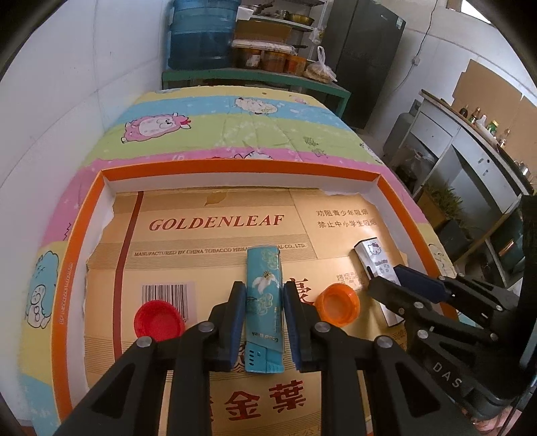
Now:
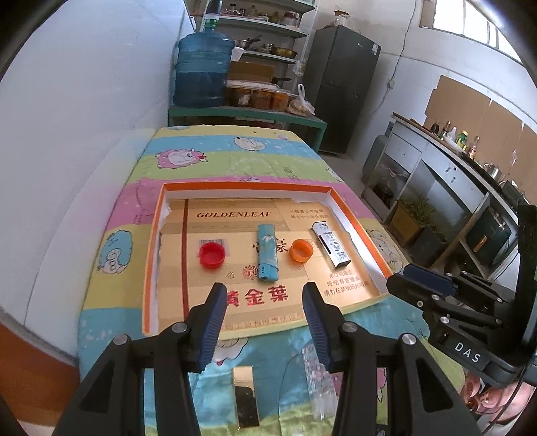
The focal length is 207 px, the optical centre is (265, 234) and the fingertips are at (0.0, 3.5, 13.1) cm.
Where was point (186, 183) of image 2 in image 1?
[142, 166]
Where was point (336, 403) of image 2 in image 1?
out of view
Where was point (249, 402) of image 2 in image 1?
out of view
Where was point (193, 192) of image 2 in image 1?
[151, 180]
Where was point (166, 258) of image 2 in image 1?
[91, 320]
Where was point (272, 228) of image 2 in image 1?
[275, 256]
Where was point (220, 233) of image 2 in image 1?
[180, 271]
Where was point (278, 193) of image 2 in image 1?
[295, 179]
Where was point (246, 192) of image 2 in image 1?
[241, 177]
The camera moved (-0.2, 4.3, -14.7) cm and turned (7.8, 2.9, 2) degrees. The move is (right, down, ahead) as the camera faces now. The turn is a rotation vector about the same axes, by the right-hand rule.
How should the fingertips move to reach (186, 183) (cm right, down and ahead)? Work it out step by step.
Match in image 1: (142, 166)
Lens distortion: too large to triangulate
Depth by eye ≈ 29.5 cm
Right of the camera ≈ -12.2 cm
Down from the camera ≈ -7.8 cm
From the fingertips = (right, down, depth) - fingertips = (-12.2, -7.8, 29.5) - (0.0, 3.5, 13.1) = (-12.2, -11.3, 16.4) cm
Between the fingers? no
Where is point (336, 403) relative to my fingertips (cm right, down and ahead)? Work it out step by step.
Match in image 1: out of view, so can't triangulate
Depth by eye ≈ 13.5 cm
Right of the camera ≈ 6.6 cm
Down from the camera ≈ 15.8 cm
From the fingertips = (right, down, depth) - fingertips = (6.6, 15.8, 13.5) - (0.0, 3.5, 13.1) = (6.6, 12.3, 0.4) cm
Between the fingers? no
